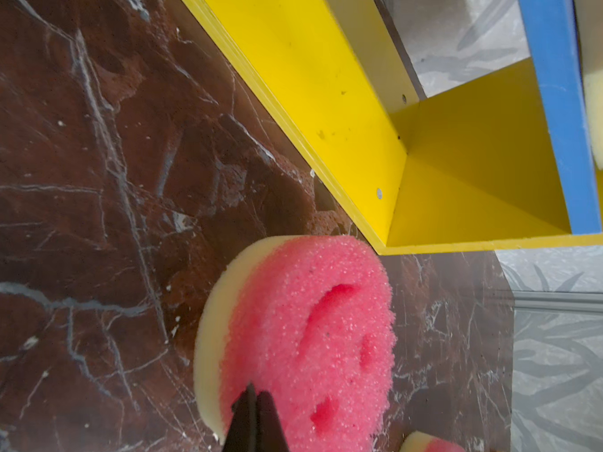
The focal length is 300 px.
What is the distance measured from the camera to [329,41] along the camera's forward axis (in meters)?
0.258

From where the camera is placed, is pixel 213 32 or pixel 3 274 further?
pixel 213 32

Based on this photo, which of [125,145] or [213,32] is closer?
[125,145]

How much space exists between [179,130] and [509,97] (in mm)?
298

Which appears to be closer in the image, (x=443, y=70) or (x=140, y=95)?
(x=140, y=95)

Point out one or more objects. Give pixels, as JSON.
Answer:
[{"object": "round pink smiley sponge", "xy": [303, 342]}]

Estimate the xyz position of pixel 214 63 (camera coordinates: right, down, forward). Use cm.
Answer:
(-5.4, -9.3, 18.2)

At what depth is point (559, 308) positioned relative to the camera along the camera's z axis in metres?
0.748

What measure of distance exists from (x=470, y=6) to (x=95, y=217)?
1.527 feet

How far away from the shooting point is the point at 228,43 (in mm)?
183

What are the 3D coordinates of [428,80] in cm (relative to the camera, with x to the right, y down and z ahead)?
(17.8, -19.5, 47.6)

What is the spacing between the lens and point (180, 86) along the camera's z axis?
162 mm

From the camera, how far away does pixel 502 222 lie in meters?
0.244

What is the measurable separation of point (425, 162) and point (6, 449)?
13.84 inches

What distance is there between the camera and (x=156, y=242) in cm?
14.2

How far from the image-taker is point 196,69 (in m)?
0.171

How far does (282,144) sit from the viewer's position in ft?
0.723

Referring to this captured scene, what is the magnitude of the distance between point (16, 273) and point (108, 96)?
0.083 metres
